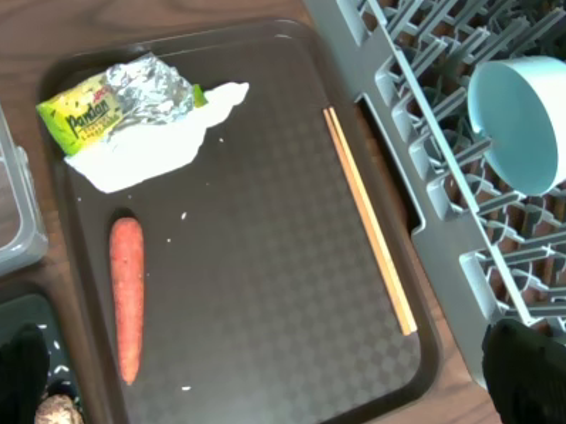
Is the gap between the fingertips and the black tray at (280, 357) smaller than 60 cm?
yes
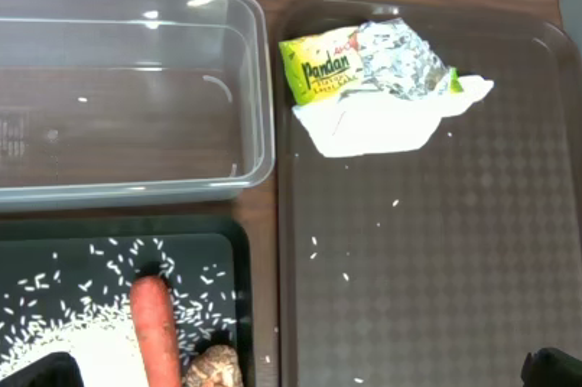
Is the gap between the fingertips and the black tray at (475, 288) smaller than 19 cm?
no
